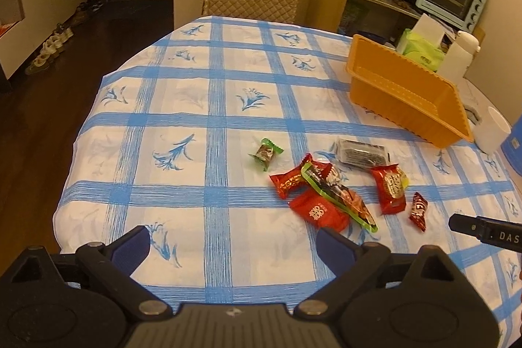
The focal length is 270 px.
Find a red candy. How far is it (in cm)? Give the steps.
Position in the image: (310, 205)
Opposite edges: (311, 223), (328, 201)
Span in pixels = sqrt((328 - 311)^2 + (223 - 201)^2) = 28 px
Actual span ≈ 3.1 cm
Depth = focal length * actual span / span in pixels = 270 * 3.1 / 28 = 29.9 cm
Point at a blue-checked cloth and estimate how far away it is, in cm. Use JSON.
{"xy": [171, 129], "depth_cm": 36.5}
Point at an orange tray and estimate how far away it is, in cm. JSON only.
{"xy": [396, 95], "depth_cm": 37.6}
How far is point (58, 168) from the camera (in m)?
1.169
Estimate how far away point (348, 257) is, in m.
0.099
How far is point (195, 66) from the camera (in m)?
0.462
